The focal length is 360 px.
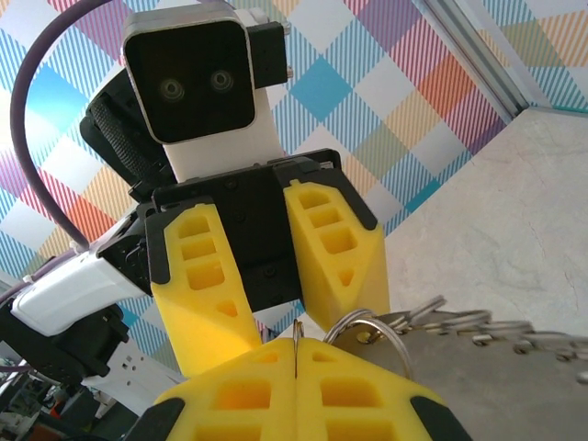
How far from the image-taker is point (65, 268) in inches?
12.34

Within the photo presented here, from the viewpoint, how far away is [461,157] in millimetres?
759

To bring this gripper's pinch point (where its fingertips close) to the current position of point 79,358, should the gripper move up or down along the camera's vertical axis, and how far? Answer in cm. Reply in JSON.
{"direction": "down", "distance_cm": 12.0}

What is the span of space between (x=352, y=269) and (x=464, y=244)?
52.2 centimetres

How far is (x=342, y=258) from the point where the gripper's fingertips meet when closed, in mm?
34

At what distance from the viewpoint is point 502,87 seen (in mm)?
687

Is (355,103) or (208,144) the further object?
(355,103)

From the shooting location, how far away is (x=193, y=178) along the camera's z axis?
0.540 ft

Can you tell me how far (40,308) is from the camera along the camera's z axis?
1.145 feet

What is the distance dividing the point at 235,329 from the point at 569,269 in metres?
0.465

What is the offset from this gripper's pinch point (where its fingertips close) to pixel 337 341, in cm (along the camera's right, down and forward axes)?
(1.2, -0.2, 0.7)

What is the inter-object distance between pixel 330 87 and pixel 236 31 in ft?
1.950

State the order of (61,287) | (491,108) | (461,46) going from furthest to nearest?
(491,108) → (461,46) → (61,287)

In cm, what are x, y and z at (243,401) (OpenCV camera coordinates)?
(-0.9, 3.6, 7.2)

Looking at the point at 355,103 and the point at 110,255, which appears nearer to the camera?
the point at 110,255

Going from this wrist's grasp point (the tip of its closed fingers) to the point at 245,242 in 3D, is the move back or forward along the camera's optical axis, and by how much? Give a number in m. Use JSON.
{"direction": "forward", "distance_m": 0.072}

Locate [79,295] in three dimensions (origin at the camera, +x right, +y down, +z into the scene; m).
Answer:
(-0.192, 0.067, 0.327)

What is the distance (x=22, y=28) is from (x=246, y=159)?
69.0 centimetres

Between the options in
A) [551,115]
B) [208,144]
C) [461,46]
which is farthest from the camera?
[461,46]

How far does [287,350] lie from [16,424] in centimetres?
354.6

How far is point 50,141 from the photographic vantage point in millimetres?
686

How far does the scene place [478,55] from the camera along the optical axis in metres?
0.661

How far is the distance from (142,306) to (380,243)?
828 millimetres

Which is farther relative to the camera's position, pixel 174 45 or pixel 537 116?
pixel 537 116

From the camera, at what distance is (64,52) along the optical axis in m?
0.631

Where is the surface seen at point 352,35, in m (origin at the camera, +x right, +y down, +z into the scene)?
(0.114, -0.339, 0.653)

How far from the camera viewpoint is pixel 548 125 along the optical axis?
592mm
